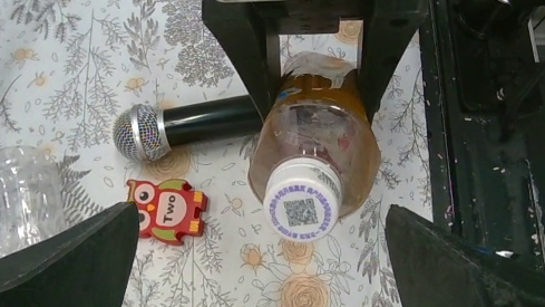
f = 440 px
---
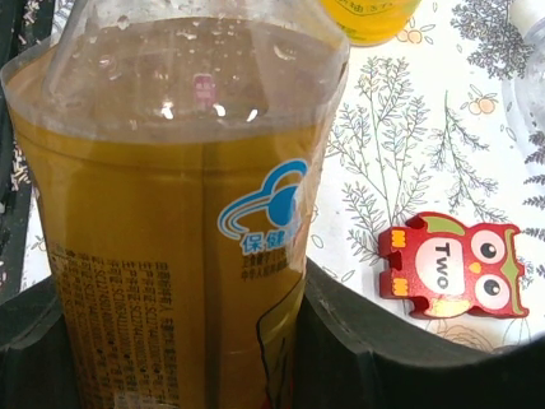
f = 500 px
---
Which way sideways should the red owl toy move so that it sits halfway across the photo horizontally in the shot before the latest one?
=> right
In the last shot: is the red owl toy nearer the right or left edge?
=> right
